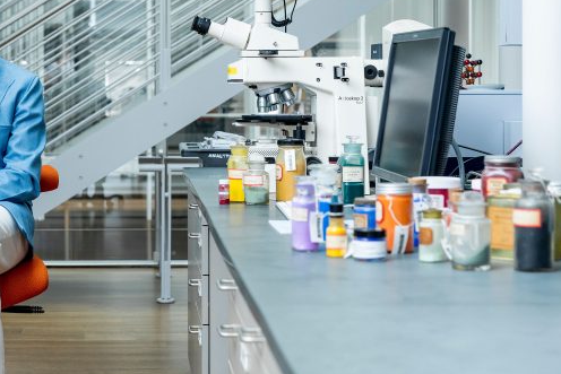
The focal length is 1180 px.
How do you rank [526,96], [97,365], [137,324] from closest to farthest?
[526,96], [97,365], [137,324]

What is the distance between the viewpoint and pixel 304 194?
2.03 metres

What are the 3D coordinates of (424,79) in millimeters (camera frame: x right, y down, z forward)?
(300, -224, 2496)

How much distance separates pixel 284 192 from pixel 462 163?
0.45 m

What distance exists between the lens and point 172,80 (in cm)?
526

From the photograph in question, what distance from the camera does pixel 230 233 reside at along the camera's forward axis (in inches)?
90.4

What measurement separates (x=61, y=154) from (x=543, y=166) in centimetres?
306

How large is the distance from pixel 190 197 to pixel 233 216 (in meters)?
1.23

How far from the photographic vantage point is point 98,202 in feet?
22.1

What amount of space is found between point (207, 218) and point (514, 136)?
0.97 metres

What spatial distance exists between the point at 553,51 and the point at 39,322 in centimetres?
300

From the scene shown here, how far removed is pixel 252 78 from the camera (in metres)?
3.21

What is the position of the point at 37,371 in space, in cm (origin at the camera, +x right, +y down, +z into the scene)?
(-85, 64, 407)

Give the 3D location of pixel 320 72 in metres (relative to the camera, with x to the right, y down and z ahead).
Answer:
(0.11, -0.30, 3.14)

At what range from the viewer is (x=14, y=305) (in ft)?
9.77

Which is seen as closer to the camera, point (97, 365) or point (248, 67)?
point (248, 67)

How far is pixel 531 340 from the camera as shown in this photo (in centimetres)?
130

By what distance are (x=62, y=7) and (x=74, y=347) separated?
58.7 inches

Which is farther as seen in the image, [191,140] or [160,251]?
[191,140]

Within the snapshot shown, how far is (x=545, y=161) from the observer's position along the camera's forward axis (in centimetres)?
263

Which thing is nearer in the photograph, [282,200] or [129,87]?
[282,200]

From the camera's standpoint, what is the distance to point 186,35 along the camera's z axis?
21.5 feet

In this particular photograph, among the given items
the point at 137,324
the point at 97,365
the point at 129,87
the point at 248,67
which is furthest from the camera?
the point at 129,87
